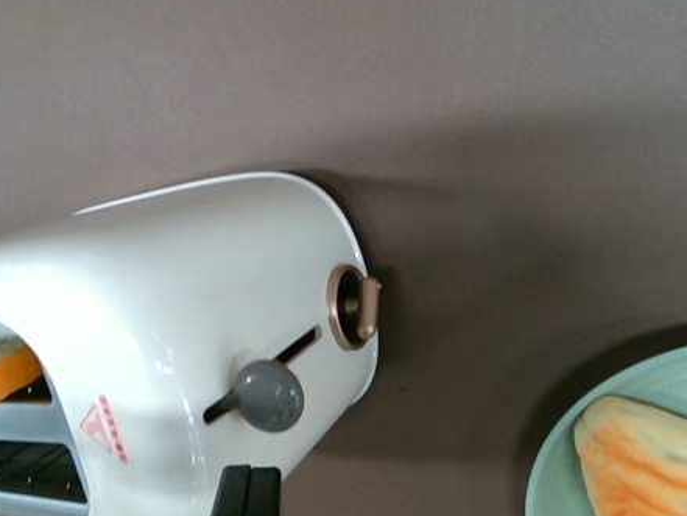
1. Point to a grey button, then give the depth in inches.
(268,395), 7.3 in
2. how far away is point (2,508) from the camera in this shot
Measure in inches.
9.4 in
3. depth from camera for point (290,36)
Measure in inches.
11.8 in
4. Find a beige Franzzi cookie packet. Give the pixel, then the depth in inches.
The camera can't see the beige Franzzi cookie packet from here.
